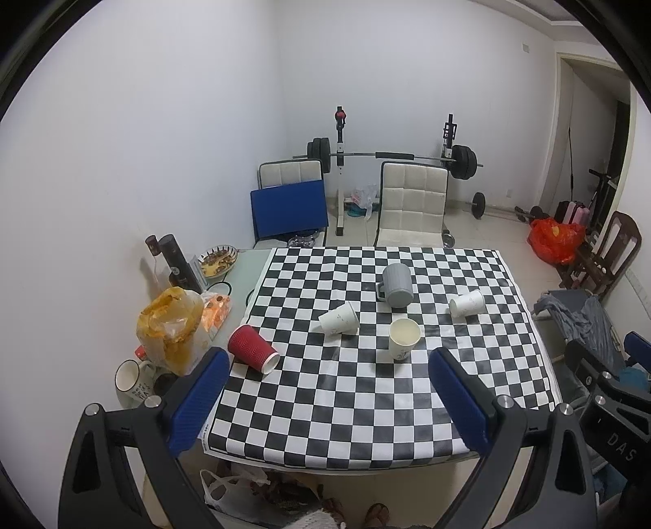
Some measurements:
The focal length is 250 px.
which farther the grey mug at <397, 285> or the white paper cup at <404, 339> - the grey mug
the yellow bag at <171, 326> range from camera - 17 in
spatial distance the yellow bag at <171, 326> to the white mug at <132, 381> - 11 in
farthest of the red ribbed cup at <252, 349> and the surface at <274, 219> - the surface at <274, 219>
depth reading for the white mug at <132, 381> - 18 in
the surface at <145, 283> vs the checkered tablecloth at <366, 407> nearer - the checkered tablecloth at <366, 407>
